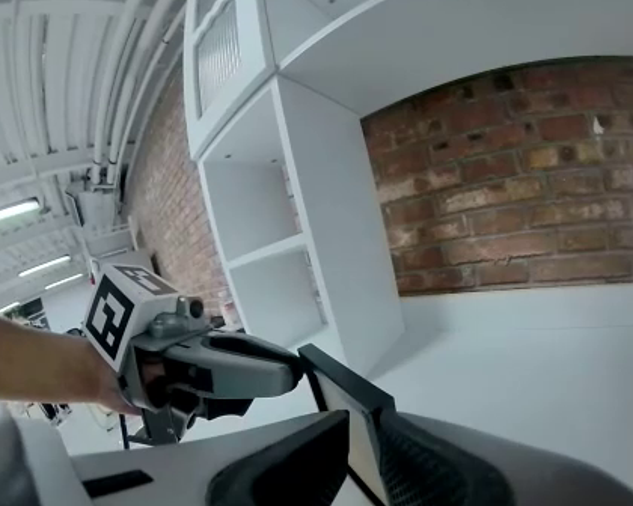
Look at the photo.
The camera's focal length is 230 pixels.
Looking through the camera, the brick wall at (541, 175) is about 327mm away.
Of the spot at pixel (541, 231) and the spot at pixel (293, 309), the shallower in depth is the spot at pixel (541, 231).
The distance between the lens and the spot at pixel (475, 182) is 423mm.
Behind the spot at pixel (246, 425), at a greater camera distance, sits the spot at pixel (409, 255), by 222mm.
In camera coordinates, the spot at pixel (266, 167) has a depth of 633mm.
